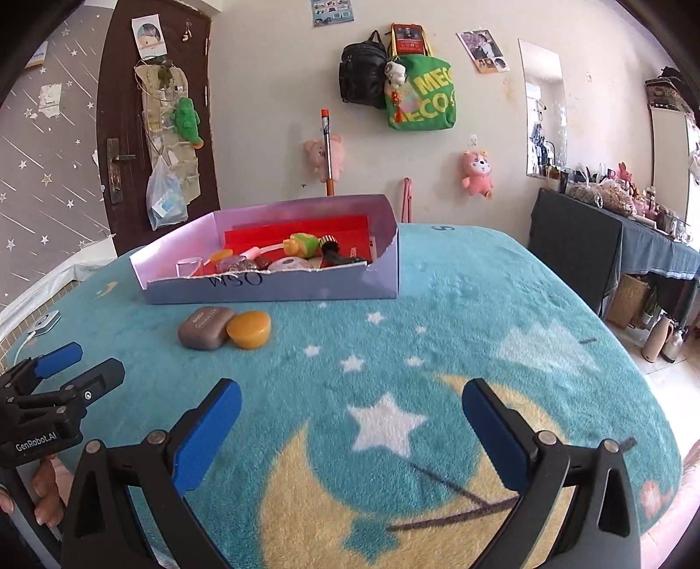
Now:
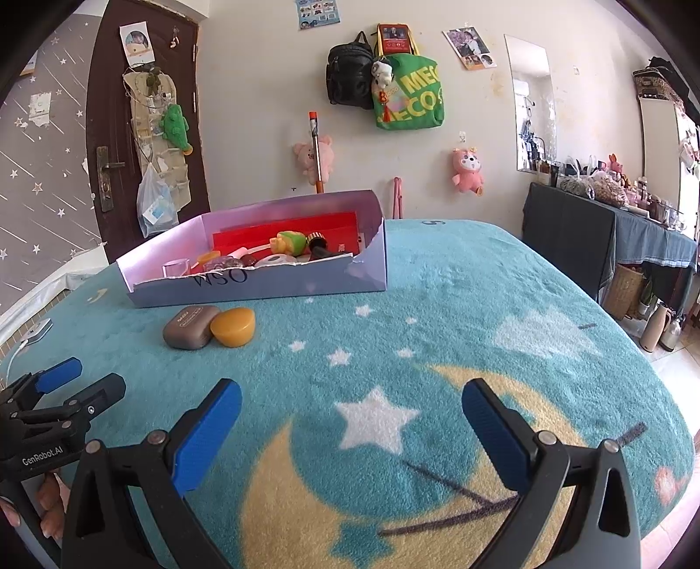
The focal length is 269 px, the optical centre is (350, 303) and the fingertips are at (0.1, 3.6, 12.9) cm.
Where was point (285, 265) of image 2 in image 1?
[300, 270]
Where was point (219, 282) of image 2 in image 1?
[234, 284]
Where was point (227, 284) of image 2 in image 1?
[242, 286]
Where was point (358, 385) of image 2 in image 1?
[370, 391]
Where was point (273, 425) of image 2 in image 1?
[290, 428]
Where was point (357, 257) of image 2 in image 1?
[370, 265]
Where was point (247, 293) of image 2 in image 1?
[261, 296]
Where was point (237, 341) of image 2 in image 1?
[253, 343]
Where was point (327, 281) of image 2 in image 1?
[340, 287]
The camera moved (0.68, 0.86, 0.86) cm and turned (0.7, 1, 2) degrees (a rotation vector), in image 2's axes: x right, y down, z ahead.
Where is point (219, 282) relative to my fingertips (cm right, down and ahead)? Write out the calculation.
In image 1: (234, 284)
Lens distortion: small
With the camera's turn undone = (234, 284) rotated by (-0.7, -1, -2) degrees = (228, 291)
Disparity in x = 228 - 219 = 9 px, too small to triangulate
Estimated depth ≈ 23.0 cm
Right of the camera ≈ -12.3 cm
Down from the camera ≈ -2.0 cm
From the fingertips = (right, down, depth) - fingertips = (-12.3, -2.0, 23.0) - (0.1, 3.6, 12.9) = (-12.4, -5.6, 10.1) cm
Between the fingers? no
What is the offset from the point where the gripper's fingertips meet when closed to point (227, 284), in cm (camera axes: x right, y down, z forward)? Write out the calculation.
In image 1: (242, 286)
Lens distortion: small
With the camera's turn undone = (242, 286) rotated by (-0.7, -1, -2) degrees = (236, 293)
Disparity in x = 236 - 227 = 9 px, too small to triangulate
Estimated depth ≈ 23.2 cm
Right of the camera ≈ -11.5 cm
Down from the camera ≈ -1.8 cm
From the fingertips = (right, down, depth) - fingertips = (-11.5, -1.8, 23.2) - (0.1, 3.6, 12.9) = (-11.6, -5.4, 10.3) cm
Between the fingers? no
